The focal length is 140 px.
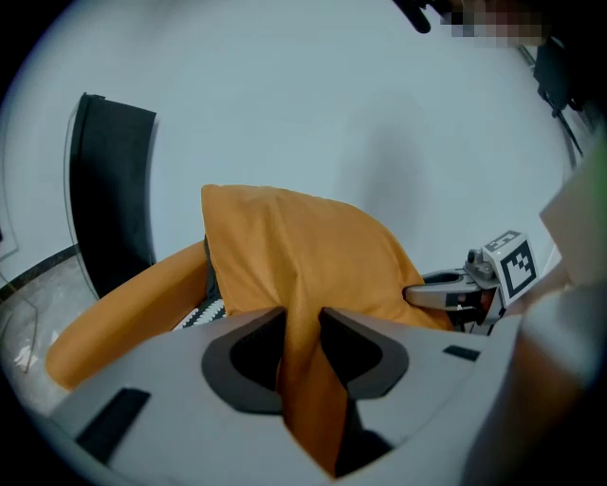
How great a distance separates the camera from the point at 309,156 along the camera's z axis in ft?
1.412

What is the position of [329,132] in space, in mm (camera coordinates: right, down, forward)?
(87, -354, 396)

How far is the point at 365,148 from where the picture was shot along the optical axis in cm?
40.1

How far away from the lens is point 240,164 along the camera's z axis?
1.496 feet

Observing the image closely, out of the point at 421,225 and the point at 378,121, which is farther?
the point at 421,225

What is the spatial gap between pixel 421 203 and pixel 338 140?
0.377 metres

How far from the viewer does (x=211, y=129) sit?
409 mm

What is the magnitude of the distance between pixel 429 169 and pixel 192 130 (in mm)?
929

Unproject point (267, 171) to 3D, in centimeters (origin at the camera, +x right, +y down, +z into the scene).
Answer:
(-12.0, -24.2, 45.9)

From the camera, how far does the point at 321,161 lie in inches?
17.07

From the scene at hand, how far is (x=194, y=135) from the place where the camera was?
1.367 feet

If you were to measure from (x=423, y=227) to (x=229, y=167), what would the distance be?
30.43 inches

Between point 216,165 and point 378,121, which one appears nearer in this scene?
point 378,121

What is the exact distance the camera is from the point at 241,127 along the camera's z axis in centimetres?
40.6

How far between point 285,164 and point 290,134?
0.105 meters

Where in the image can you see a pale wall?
(332,96)

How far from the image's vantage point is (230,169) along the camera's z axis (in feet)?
1.521
